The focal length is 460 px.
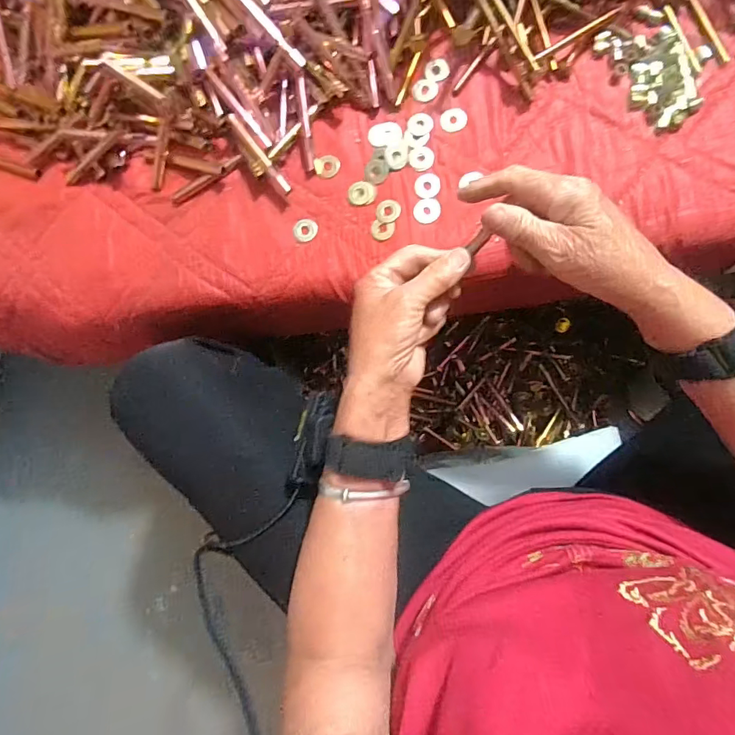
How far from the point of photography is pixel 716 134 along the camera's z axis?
0.373m

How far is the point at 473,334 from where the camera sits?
64.6cm

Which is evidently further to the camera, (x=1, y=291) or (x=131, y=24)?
(x=1, y=291)

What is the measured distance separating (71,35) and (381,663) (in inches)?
22.97

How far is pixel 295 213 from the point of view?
41.5 centimetres

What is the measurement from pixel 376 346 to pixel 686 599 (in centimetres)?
22.6

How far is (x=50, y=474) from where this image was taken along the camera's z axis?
0.916 meters

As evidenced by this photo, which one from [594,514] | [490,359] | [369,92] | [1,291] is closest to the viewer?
[594,514]

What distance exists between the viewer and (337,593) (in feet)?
1.032

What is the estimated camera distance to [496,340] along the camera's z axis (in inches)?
25.34

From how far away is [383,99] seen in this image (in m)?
0.406

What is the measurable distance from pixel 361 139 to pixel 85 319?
315 mm

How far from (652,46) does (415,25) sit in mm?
204

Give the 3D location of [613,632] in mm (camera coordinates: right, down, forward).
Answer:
(135, 143, 261)

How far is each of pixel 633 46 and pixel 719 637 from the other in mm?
437

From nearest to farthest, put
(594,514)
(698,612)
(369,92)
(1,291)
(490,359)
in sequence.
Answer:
(698,612) < (594,514) < (369,92) < (1,291) < (490,359)

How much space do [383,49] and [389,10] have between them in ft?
0.121

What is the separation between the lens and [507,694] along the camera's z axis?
247 millimetres

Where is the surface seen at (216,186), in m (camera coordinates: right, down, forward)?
(-0.142, -0.173, 0.421)

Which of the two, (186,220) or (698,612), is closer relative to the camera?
(698,612)

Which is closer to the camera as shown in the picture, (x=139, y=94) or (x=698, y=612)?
(x=698, y=612)

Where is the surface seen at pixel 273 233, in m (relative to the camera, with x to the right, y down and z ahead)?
(-0.086, -0.126, 0.415)

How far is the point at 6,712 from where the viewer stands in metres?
0.959
